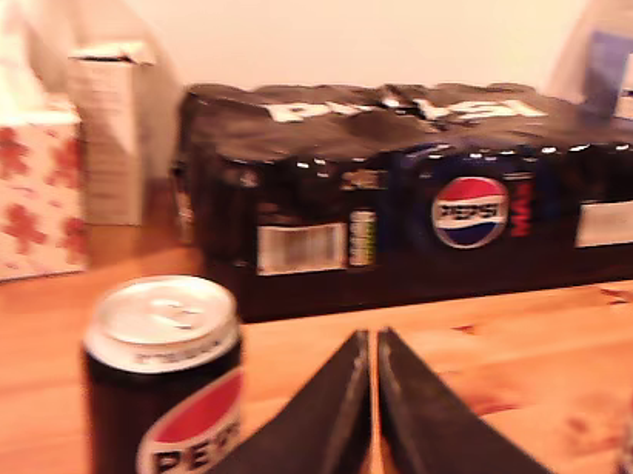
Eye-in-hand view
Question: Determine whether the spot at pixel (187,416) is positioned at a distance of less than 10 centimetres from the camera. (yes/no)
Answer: no

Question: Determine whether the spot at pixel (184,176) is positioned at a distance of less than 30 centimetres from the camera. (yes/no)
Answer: no

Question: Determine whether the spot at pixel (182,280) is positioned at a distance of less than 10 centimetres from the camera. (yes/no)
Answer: no

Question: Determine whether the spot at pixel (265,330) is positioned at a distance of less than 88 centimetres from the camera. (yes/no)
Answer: yes

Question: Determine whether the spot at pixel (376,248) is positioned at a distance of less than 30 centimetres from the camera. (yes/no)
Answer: no

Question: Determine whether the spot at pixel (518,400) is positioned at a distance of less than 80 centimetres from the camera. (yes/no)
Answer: yes

